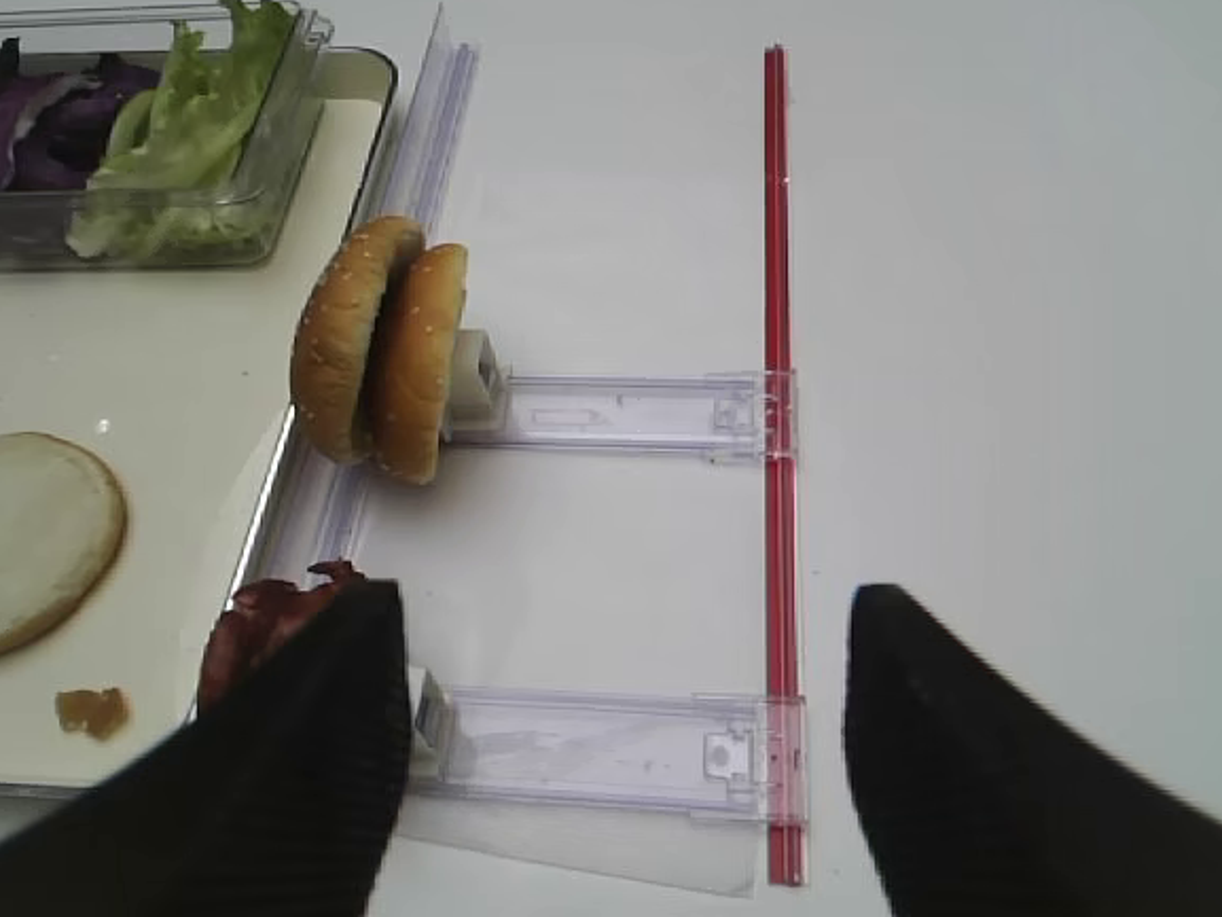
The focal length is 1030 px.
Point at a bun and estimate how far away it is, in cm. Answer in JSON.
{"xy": [333, 335], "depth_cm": 32.8}
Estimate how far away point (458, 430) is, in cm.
39.1
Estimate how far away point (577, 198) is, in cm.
47.6
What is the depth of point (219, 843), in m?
0.071
